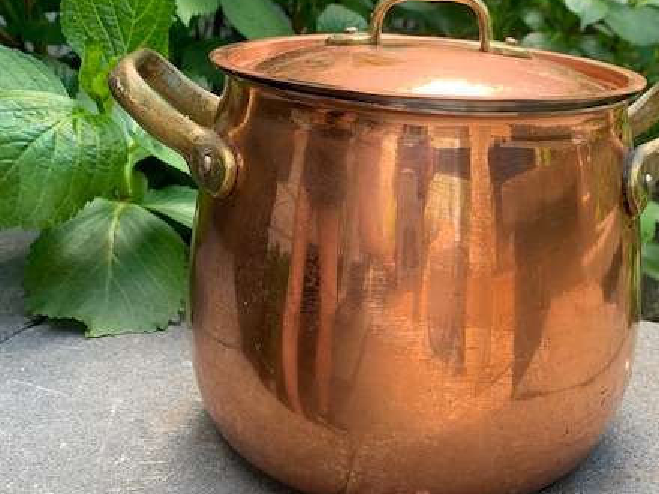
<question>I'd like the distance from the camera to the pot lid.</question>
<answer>62.0 centimeters</answer>
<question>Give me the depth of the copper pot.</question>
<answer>59.6 centimeters</answer>
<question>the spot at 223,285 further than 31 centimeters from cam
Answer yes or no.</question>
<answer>yes</answer>
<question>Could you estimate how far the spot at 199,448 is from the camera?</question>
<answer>70.2 centimeters</answer>
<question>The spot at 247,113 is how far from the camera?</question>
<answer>62.3 centimeters</answer>
